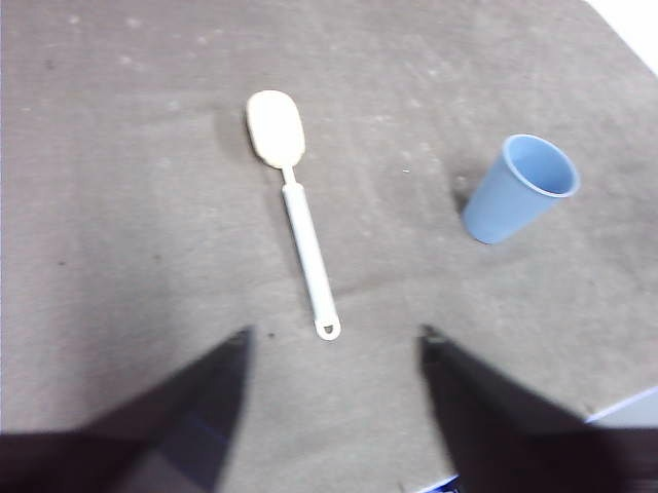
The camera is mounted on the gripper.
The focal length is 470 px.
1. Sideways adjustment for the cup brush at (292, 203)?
4.4 cm left or so.
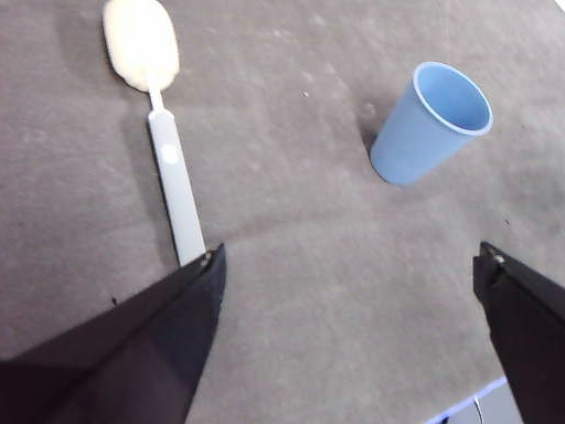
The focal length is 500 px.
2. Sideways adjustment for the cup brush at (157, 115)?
15.4 cm left or so.
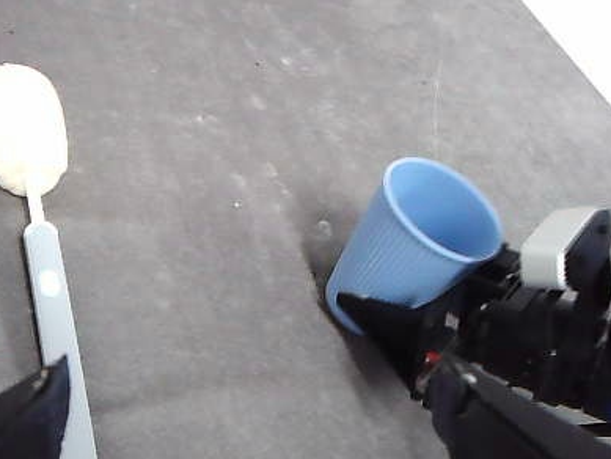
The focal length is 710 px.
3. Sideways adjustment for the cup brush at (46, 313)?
11.3 cm left or so.
